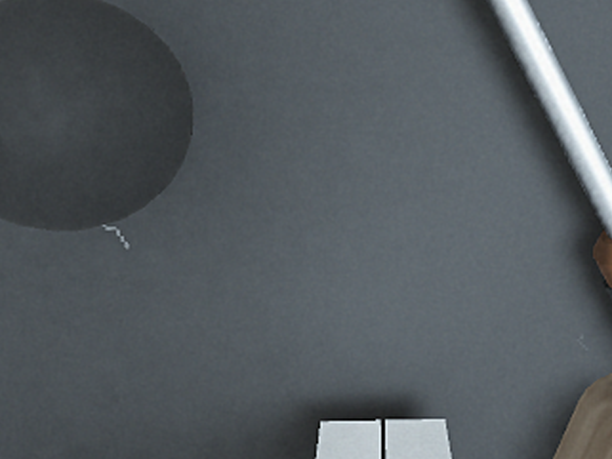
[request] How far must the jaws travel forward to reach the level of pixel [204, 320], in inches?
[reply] 0.4 in
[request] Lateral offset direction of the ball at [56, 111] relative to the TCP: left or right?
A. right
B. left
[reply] B
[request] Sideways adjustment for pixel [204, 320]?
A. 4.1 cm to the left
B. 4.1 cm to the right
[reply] A
